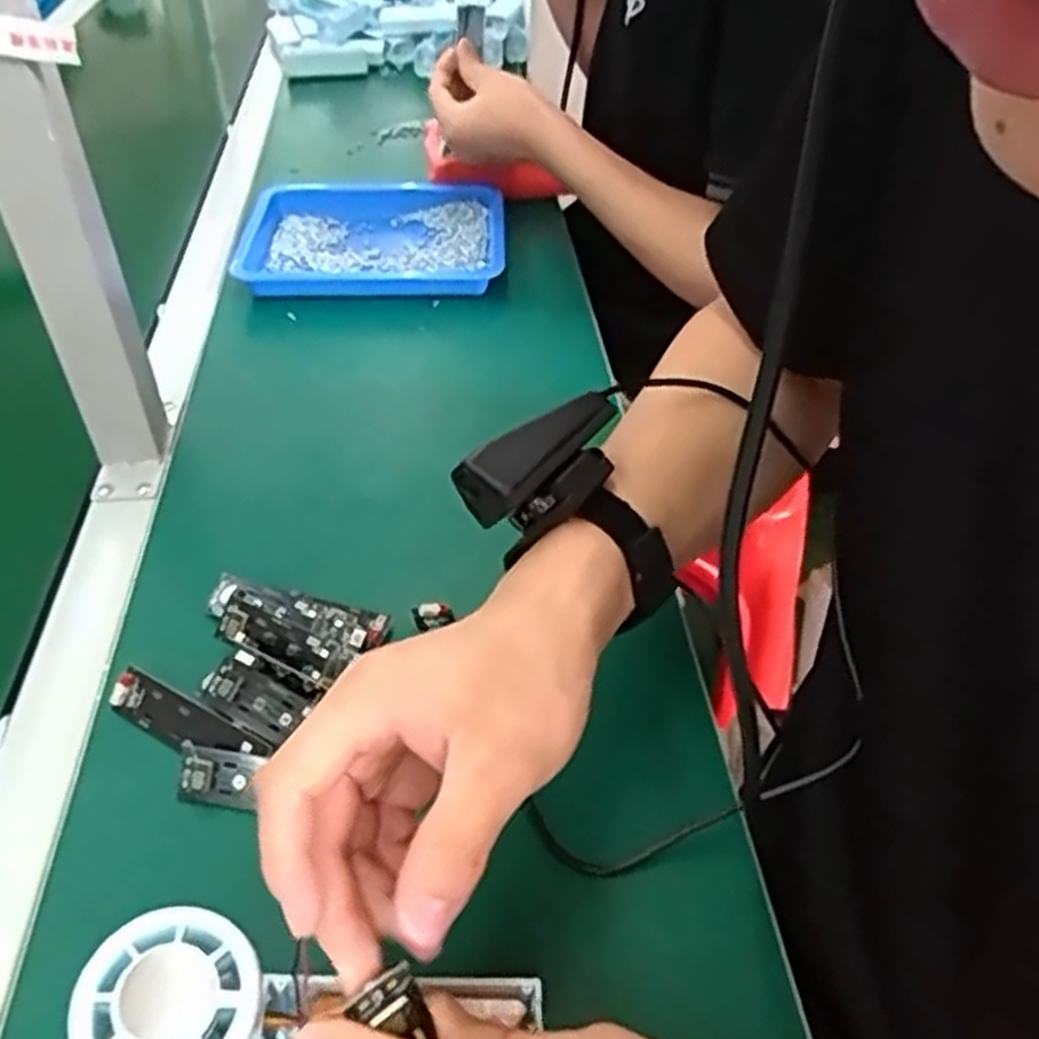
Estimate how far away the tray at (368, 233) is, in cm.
76.7
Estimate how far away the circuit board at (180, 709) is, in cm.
41.5
